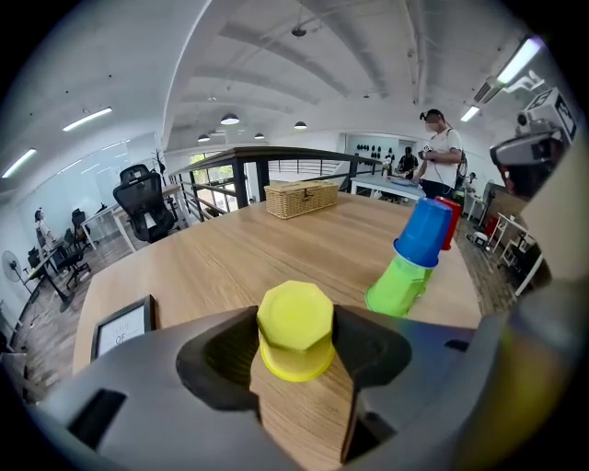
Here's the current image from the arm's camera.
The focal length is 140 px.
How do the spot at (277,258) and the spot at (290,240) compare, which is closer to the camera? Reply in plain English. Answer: Going with the spot at (277,258).
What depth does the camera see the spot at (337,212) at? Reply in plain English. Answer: That's 52.4 cm.
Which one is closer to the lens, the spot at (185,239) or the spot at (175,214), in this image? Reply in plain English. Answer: The nearer one is the spot at (185,239).
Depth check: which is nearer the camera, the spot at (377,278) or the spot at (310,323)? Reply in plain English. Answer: Pretty sure it's the spot at (310,323).
